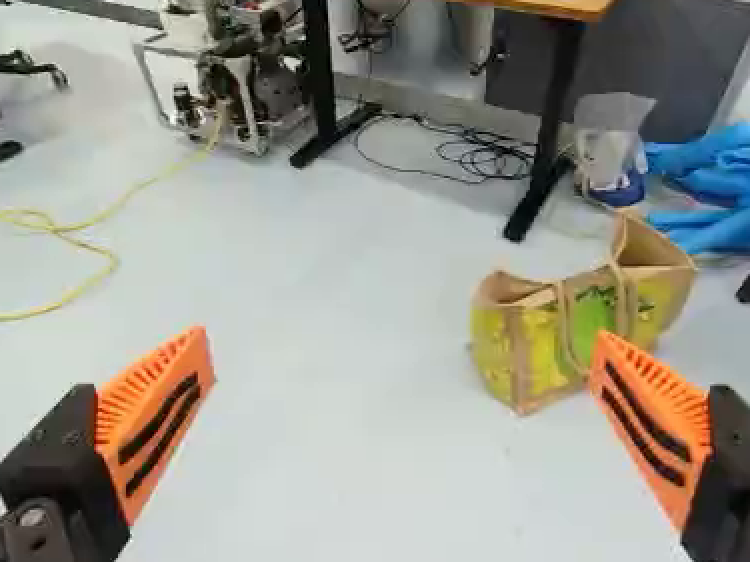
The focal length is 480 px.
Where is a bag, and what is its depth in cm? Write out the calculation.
Pixel: (535, 331)
Edge pixels: (474, 360), (689, 257)
Span in pixels = √((689 - 474)² + (360 - 257)²) = 238 px
True span ≈ 51.6 cm
Distance from the camera = focal length · true span / span in pixels = 480 · 51.6 / 238 = 104.1 cm
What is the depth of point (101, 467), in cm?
11.5
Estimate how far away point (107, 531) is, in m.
0.12
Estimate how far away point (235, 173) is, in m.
1.84
